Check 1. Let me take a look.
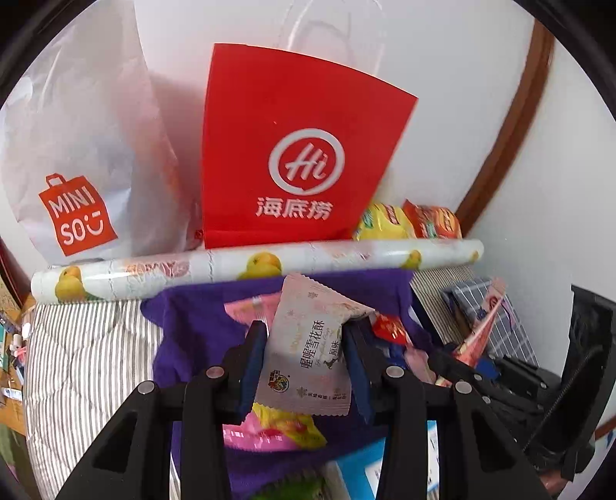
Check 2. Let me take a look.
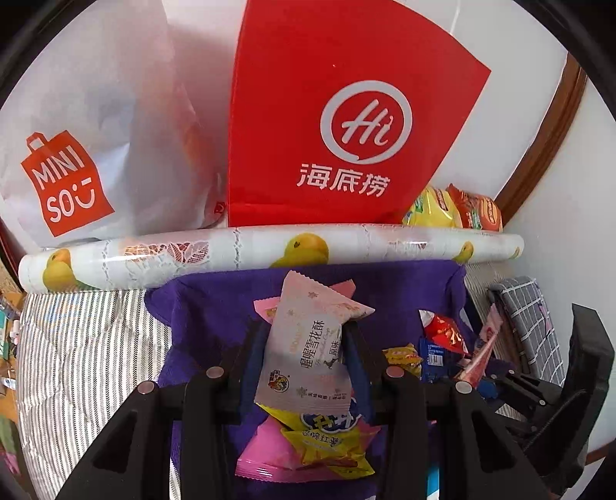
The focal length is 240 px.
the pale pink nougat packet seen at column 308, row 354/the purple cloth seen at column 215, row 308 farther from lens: the purple cloth
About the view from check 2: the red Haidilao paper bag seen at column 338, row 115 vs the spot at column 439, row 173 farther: the spot at column 439, row 173
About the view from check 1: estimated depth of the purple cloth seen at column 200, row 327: 0.238 metres
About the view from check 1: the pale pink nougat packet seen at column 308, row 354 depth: 0.107 metres
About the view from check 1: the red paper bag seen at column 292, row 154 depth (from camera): 0.227 metres
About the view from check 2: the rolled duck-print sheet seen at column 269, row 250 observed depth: 0.196 metres
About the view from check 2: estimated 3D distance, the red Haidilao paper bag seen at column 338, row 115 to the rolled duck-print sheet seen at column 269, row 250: 0.126 metres
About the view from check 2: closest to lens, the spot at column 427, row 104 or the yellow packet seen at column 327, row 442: the yellow packet seen at column 327, row 442
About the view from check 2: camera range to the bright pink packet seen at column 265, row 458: 0.126 metres
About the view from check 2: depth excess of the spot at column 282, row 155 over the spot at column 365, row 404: 0.119 metres
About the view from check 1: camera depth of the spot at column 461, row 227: 0.618 metres
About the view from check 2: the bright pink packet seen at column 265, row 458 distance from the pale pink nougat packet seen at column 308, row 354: 0.101 metres
